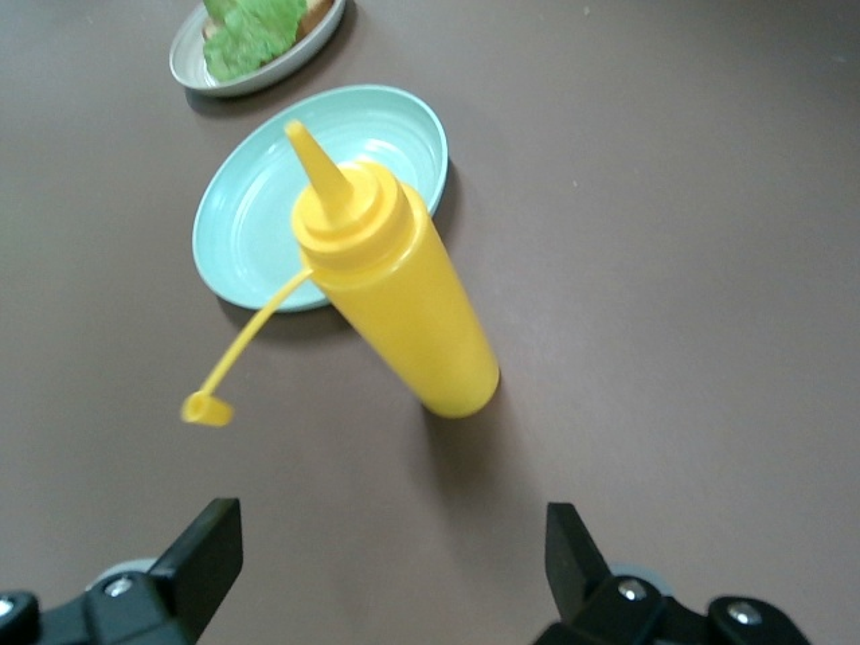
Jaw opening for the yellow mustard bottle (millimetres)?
43 mm.
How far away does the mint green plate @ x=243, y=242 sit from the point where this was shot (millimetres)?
387 mm.
